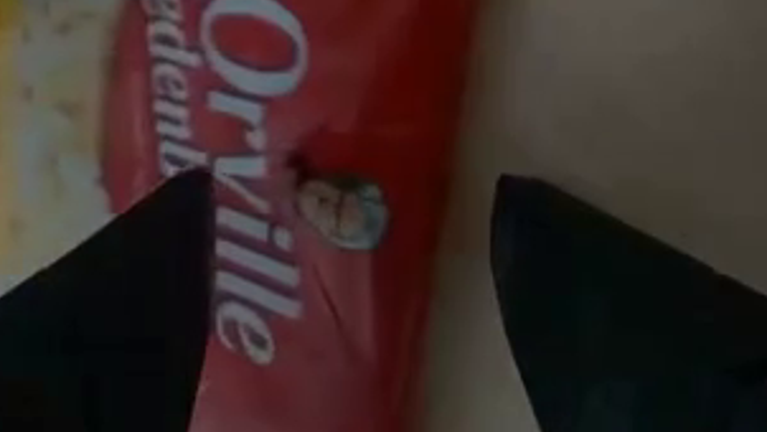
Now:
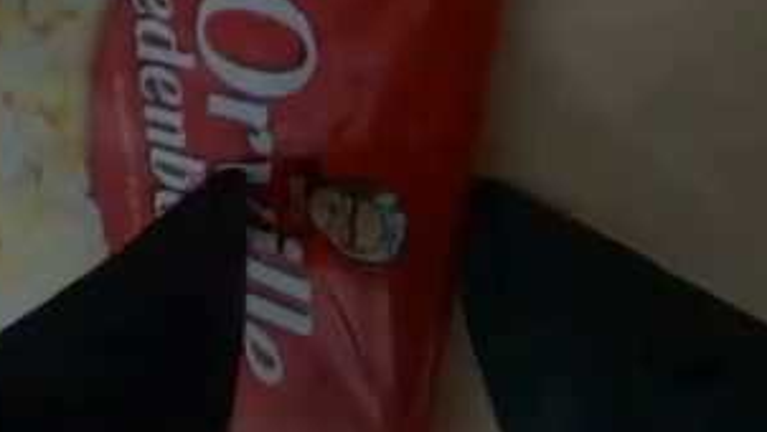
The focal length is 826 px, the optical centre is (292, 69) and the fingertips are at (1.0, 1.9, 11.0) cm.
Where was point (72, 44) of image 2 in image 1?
[90, 43]
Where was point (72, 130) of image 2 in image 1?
[87, 123]
